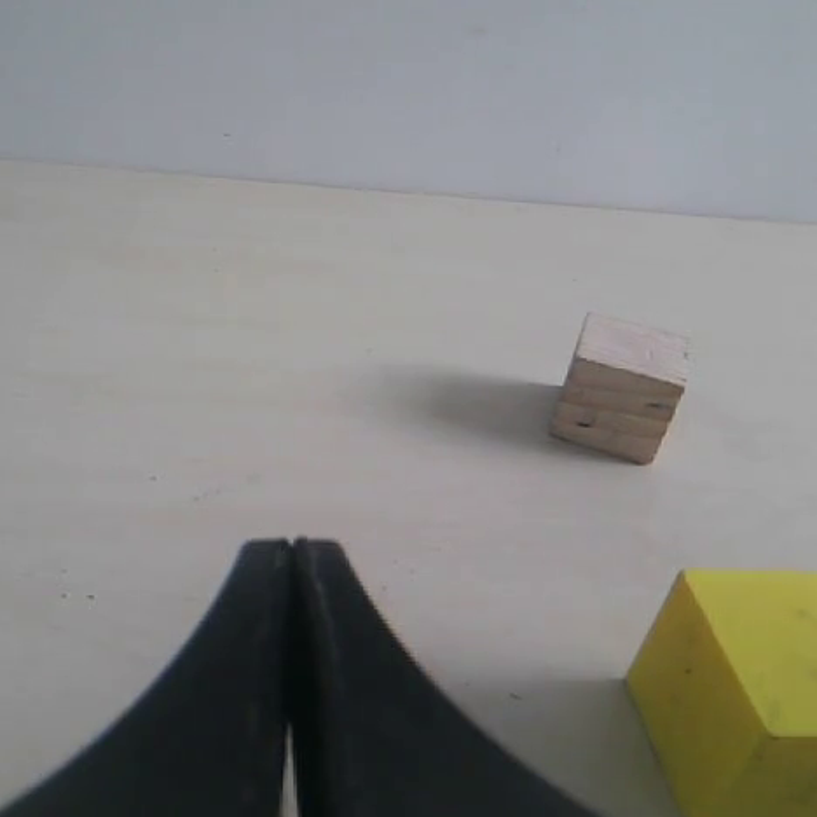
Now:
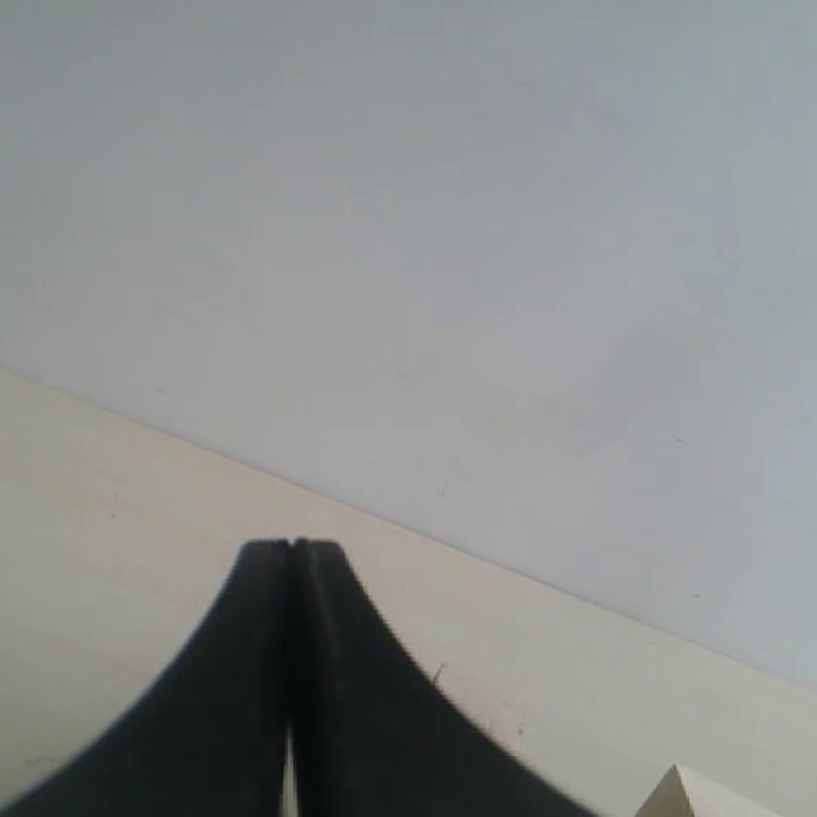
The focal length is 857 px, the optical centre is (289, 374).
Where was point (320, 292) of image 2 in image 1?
out of view
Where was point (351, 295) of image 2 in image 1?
out of view
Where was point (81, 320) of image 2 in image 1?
[123, 83]
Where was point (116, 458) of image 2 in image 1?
[204, 215]
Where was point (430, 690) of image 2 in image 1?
on the gripper
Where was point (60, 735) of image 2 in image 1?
[220, 469]
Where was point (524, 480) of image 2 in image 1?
[648, 106]
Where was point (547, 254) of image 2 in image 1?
out of view
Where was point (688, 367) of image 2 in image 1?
out of view
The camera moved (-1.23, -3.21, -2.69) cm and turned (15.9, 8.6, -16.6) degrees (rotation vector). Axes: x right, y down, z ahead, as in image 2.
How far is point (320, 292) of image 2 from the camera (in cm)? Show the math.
Match in image 1: out of view, so can't triangulate
Estimated depth ≈ 65.4 cm
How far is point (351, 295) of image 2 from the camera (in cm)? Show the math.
Match in image 1: out of view, so can't triangulate
Estimated depth ≈ 65.5 cm
